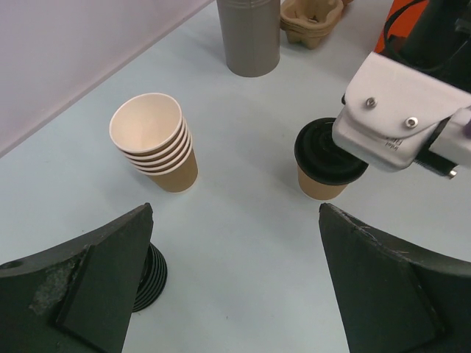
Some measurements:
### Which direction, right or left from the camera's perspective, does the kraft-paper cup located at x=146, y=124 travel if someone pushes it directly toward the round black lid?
Right.

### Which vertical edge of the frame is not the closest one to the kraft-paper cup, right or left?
Right.

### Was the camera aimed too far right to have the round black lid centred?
No.

